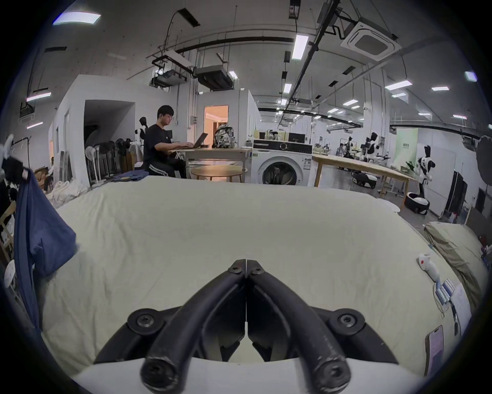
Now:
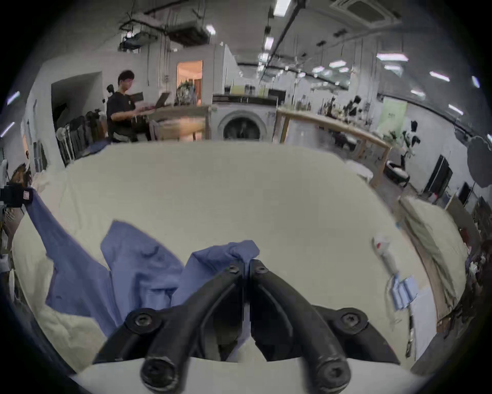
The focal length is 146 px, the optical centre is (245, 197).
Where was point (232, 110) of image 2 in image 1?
[271, 156]
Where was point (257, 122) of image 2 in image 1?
[294, 167]
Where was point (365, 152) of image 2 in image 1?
[385, 187]
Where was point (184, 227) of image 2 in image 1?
[280, 266]
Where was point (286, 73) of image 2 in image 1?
[302, 116]
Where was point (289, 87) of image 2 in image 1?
[307, 131]
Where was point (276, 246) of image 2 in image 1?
[359, 274]
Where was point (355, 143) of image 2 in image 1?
[375, 180]
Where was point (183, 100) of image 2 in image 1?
[222, 143]
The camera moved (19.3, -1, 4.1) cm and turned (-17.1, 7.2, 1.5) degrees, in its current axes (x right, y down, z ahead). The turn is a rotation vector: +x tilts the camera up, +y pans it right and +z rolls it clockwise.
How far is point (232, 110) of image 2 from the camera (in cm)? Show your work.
Same point in image 1: (271, 156)
Lens distortion: too large to triangulate
Depth ~ 114.7 cm
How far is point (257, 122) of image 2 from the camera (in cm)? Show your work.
Same point in image 1: (294, 167)
Lens distortion: too large to triangulate
Depth ~ 122.4 cm
